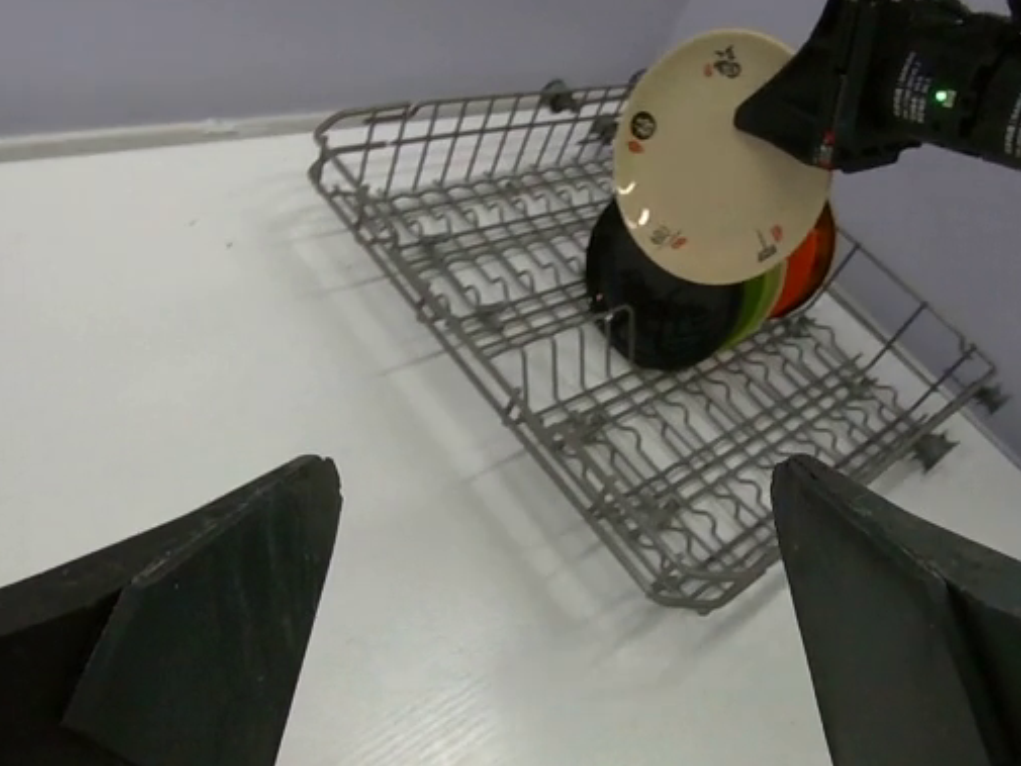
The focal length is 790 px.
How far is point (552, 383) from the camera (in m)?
0.604
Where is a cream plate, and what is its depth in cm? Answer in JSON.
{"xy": [716, 205], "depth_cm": 49.9}
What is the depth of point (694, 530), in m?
0.558
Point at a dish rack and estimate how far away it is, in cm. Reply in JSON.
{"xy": [474, 195], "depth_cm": 72.0}
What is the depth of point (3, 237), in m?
0.513
